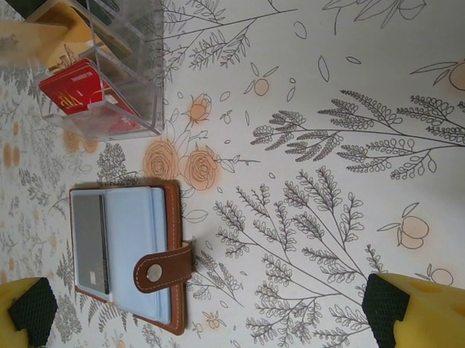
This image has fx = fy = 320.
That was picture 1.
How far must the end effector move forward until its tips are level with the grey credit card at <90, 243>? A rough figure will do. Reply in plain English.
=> In the pointing direction, the distance still to close between the jaws and the grey credit card at <90, 243> is 16 centimetres.
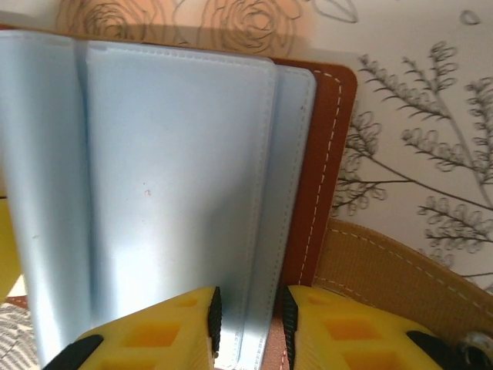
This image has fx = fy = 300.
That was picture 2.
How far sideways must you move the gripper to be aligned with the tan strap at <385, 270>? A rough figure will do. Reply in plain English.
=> For the fingers to line up with the tan strap at <385, 270>, the hand should shift 4 centimetres to the right.
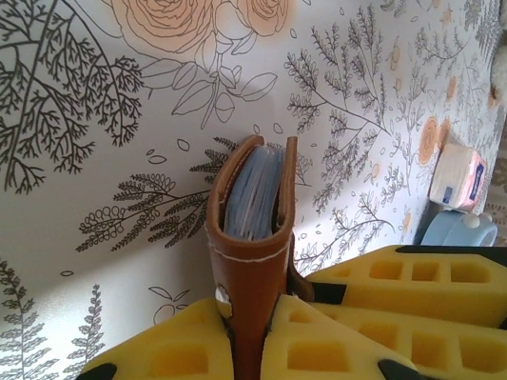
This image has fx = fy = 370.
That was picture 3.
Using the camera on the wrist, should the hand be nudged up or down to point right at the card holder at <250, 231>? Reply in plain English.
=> Going by the hand-eye camera, the hand must shift toward the card holder at <250, 231> up.
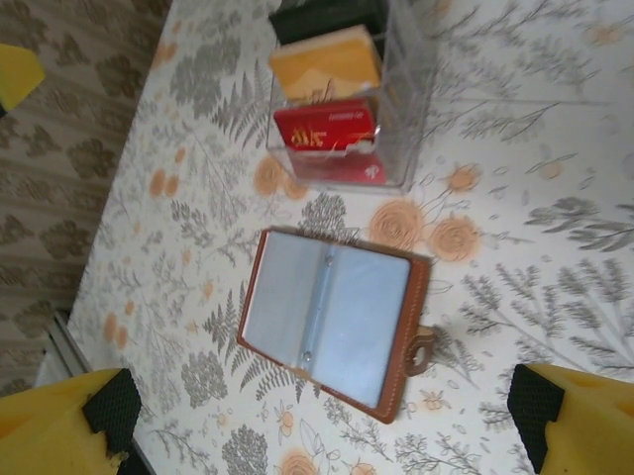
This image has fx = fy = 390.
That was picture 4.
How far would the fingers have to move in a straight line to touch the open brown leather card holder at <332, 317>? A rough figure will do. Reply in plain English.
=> The gap between the jaw tips and the open brown leather card holder at <332, 317> is about 18 centimetres.
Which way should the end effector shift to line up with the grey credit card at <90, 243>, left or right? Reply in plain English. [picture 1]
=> Relative to the gripper, the grey credit card at <90, 243> is on the left.
